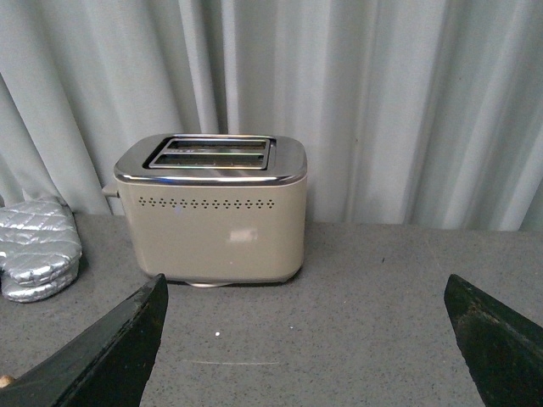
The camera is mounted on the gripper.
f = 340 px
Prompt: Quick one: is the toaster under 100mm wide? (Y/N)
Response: N.

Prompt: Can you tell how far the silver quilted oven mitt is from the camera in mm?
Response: Roughly 521mm.

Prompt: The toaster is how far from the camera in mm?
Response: Roughly 413mm.

